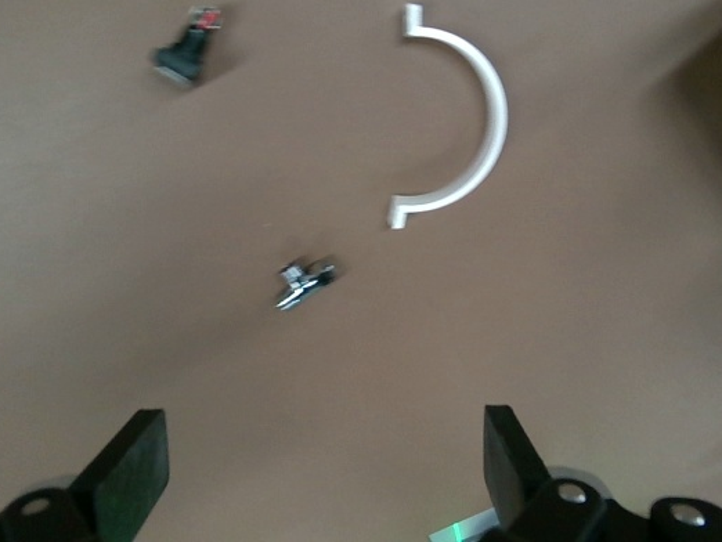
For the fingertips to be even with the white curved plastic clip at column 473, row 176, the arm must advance 334 millimeters.
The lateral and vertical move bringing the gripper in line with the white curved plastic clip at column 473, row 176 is 111 millimeters to the right and 70 millimeters up.
